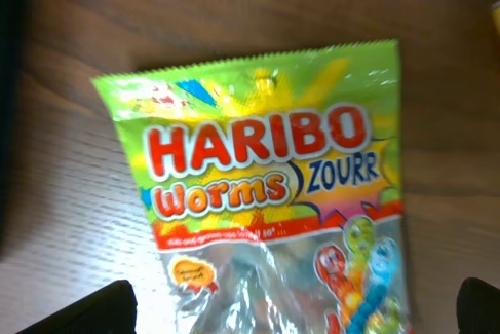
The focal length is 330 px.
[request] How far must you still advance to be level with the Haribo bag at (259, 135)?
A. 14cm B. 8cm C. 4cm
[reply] B.
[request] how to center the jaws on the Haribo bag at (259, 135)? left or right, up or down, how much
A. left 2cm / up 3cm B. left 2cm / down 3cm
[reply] A.
